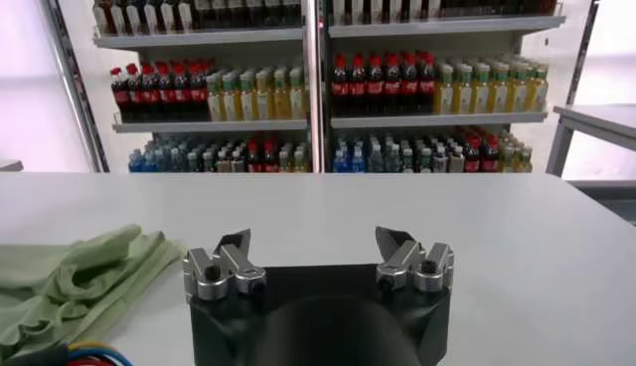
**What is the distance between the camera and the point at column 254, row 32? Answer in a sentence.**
By my estimate, the point at column 254, row 32 is 1.27 metres from the camera.

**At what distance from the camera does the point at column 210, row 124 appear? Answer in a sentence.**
The point at column 210, row 124 has a depth from the camera of 1.40 metres.

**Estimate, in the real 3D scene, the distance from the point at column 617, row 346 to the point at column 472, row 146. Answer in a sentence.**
A straight line from the point at column 617, row 346 to the point at column 472, row 146 would be 1.19 metres long.

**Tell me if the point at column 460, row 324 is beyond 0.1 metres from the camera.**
yes

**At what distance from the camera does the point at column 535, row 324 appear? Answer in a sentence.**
The depth at the point at column 535, row 324 is 0.30 metres.

